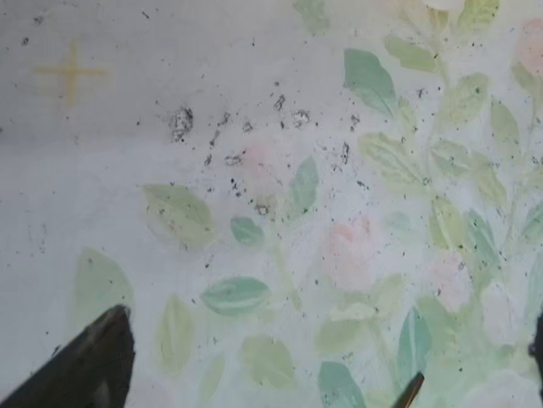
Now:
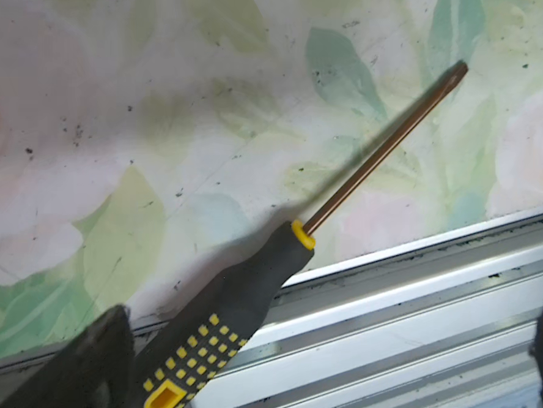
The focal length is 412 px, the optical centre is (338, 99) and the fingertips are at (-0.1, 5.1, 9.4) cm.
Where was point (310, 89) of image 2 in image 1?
out of view
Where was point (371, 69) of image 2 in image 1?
[361, 387]
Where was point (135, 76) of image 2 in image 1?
out of view
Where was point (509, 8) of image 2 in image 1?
[445, 330]
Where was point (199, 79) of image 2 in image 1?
out of view
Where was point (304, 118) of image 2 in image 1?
out of view
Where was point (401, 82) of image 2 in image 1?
[381, 394]
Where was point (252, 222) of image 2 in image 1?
out of view
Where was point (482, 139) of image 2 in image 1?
out of view
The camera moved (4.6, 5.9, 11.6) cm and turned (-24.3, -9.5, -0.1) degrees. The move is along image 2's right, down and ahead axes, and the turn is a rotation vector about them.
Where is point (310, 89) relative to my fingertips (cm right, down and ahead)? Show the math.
Match in image 1: out of view, so can't triangulate
Estimated depth: about 17.1 cm
Right of the camera = (x - centre x) * depth / focal length = (310 - 338) * 17.1 / 412 = -1.2 cm
Down from the camera = (y - centre y) * depth / focal length = (89 - 99) * 17.1 / 412 = -0.4 cm
Offset = (right, down, depth) - fingertips = (-1.2, -0.4, 17.1) - (-0.1, 5.1, 9.4) = (-1.1, -5.5, 7.7) cm
Between the fingers? no
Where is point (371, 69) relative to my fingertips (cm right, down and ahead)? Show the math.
Match in image 1: (361, 387)
Lens distortion: small, but non-square pixels can throw off triangulation
Estimated depth: about 17.5 cm
Right of the camera = (x - centre x) * depth / focal length = (371 - 338) * 17.5 / 412 = 1.4 cm
Down from the camera = (y - centre y) * depth / focal length = (69 - 99) * 17.5 / 412 = -1.3 cm
Offset = (right, down, depth) - fingertips = (1.4, -1.3, 17.5) - (-0.1, 5.1, 9.4) = (1.5, -6.4, 8.1) cm
Between the fingers? no
